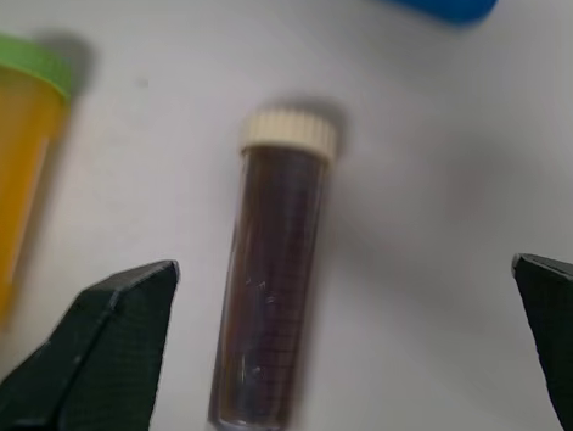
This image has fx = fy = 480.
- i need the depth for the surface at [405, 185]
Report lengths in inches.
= 7
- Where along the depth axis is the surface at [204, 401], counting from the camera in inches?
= 7
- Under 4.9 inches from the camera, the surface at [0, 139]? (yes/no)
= No.
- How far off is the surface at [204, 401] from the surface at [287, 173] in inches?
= 4
